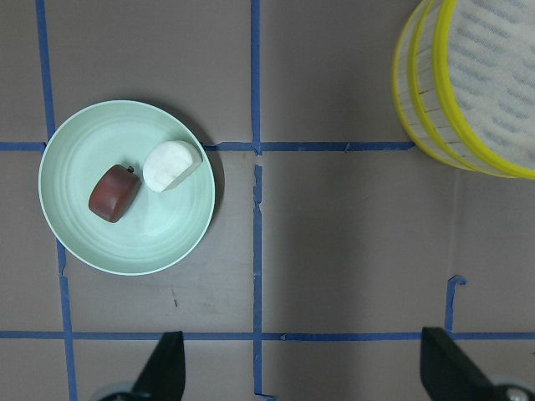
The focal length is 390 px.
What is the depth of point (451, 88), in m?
0.33
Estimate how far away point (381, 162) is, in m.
0.46
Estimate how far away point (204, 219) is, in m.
0.45
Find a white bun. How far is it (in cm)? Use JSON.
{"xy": [171, 166], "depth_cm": 41.5}
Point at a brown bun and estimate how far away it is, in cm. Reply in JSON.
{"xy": [114, 193], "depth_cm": 42.2}
